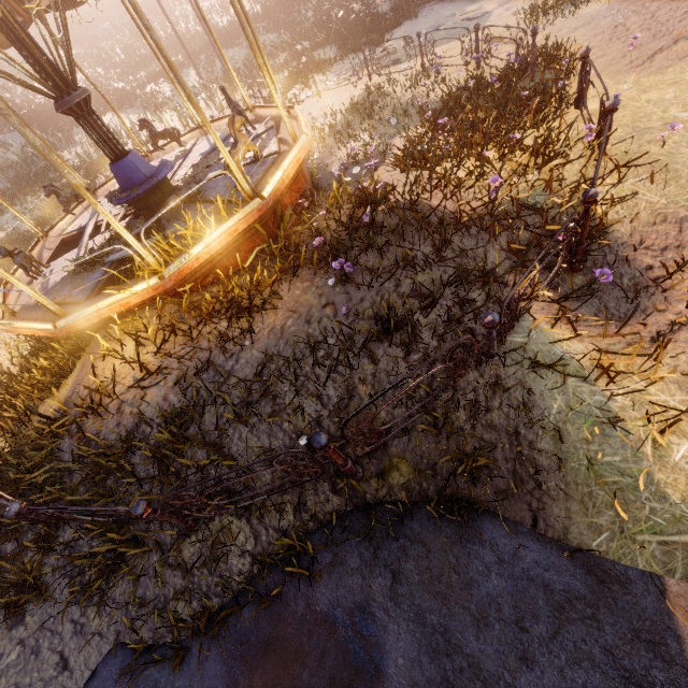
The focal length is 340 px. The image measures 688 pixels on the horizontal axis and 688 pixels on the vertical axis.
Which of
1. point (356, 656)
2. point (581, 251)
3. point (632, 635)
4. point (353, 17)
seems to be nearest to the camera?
point (632, 635)

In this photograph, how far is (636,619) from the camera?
2795mm

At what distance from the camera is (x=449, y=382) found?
12.1 feet

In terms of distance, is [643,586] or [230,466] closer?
[643,586]

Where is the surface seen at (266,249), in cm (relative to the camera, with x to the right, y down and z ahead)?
(-150, -182, 664)

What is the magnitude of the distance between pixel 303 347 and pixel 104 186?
976cm

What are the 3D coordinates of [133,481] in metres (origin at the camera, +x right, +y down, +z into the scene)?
(-2.42, 1.58, 3.96)

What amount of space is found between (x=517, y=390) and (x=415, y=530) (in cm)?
185

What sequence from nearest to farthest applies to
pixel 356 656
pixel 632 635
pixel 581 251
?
pixel 632 635 → pixel 356 656 → pixel 581 251

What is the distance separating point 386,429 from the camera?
3975 millimetres

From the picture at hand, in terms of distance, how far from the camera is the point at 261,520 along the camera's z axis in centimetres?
408

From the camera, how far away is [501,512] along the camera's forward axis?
353 centimetres

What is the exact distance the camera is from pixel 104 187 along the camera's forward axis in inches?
400

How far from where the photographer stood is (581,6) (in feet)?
29.8

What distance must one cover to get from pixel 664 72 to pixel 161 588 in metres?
11.0

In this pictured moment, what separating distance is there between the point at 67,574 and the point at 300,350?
162 inches

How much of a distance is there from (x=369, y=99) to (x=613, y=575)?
40.5ft

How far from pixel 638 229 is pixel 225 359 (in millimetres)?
6003

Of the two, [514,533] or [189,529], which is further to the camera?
[189,529]

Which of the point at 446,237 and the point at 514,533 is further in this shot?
the point at 446,237

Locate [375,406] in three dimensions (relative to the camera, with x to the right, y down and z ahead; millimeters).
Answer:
(362, 717, 3922)

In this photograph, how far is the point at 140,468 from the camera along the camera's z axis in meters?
4.35

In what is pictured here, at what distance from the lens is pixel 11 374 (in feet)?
24.0
